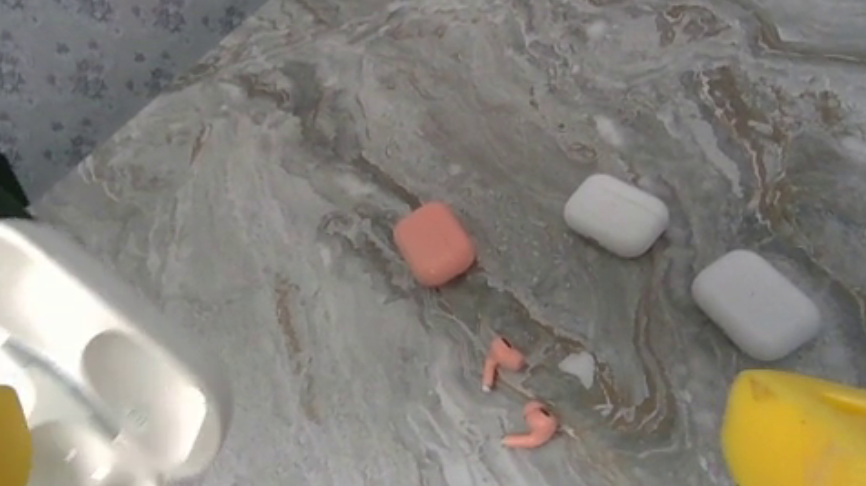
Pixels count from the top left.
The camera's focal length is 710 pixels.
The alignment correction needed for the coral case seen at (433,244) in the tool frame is 0.044 m to the right and 0.192 m down.
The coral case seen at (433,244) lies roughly 0.385 m from the fingertips.
